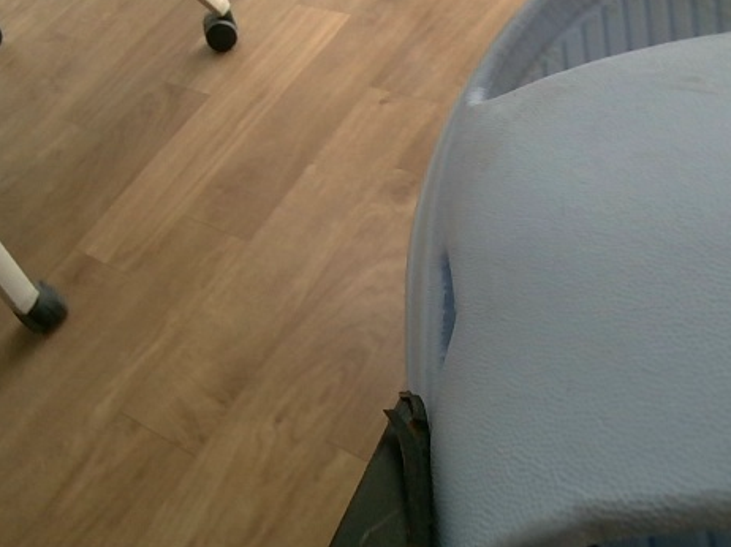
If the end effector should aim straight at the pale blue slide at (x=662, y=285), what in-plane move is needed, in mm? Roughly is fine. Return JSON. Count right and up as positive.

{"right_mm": 21, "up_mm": 35}

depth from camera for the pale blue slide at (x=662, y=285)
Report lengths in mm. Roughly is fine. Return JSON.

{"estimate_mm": 66}

